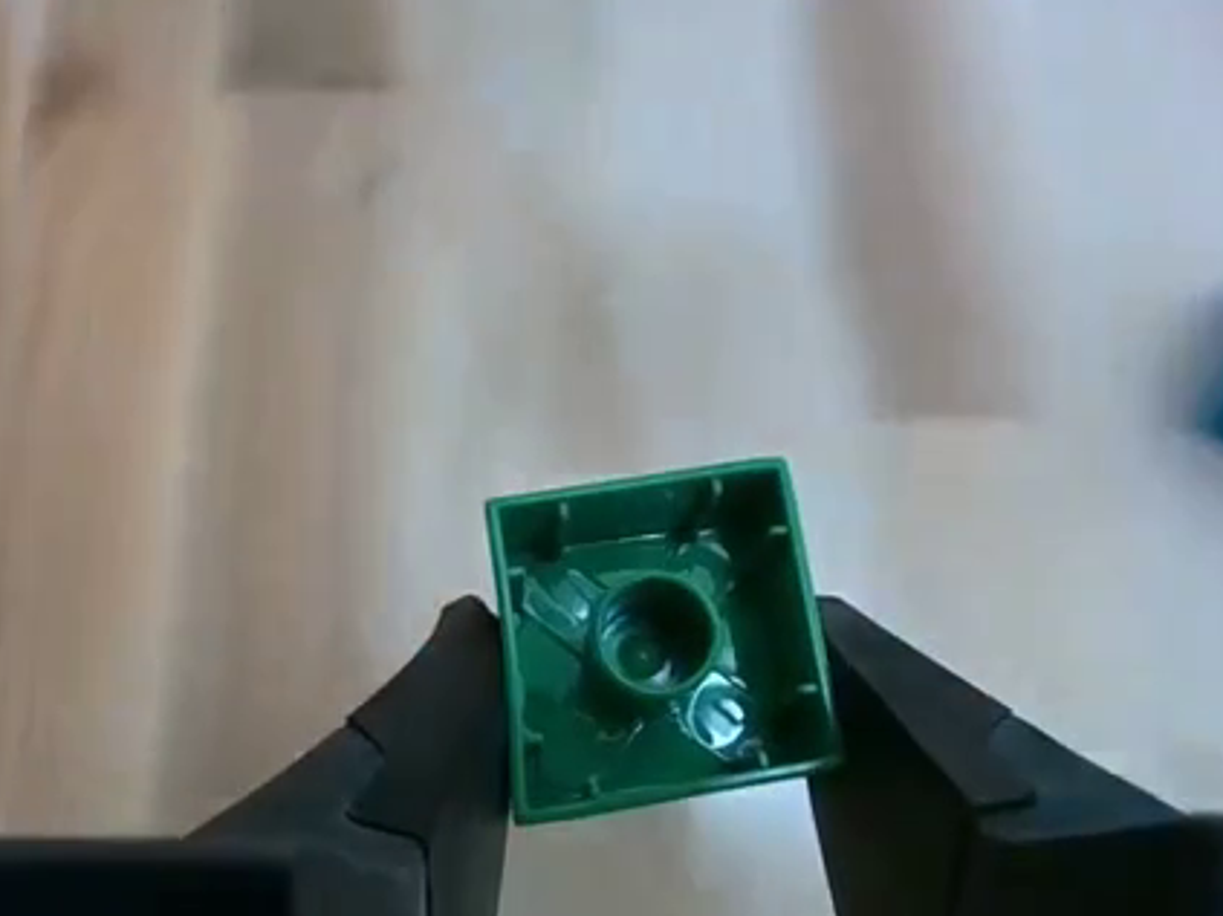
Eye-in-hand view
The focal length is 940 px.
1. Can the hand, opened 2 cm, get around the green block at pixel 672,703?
no
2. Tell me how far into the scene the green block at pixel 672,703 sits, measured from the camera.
9.0 cm
